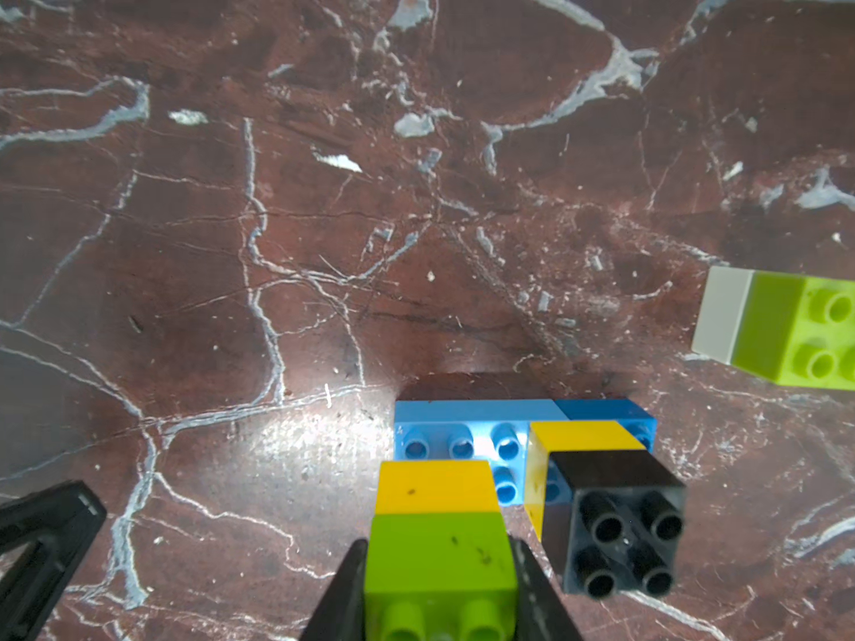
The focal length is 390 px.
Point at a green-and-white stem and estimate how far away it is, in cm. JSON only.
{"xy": [801, 324], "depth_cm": 11.6}
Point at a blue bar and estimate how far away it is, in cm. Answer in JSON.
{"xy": [460, 413], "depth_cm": 14.2}
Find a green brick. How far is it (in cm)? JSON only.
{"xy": [437, 575], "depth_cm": 7.7}
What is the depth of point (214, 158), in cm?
12.9
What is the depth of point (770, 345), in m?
0.123
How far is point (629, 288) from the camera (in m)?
0.150
